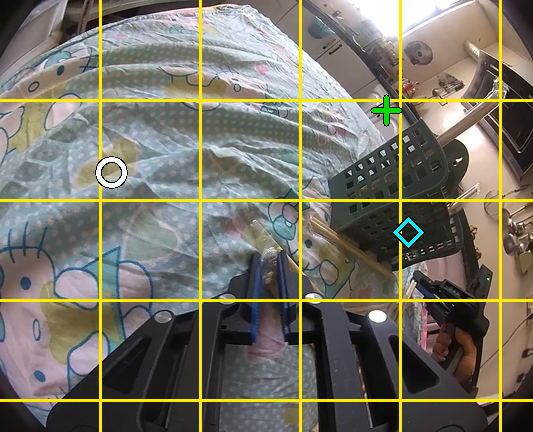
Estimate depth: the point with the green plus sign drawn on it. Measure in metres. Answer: 0.976
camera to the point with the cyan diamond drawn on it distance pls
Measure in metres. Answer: 0.168
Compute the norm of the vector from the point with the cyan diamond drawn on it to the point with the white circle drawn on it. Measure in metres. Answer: 0.240
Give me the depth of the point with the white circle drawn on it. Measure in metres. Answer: 0.080
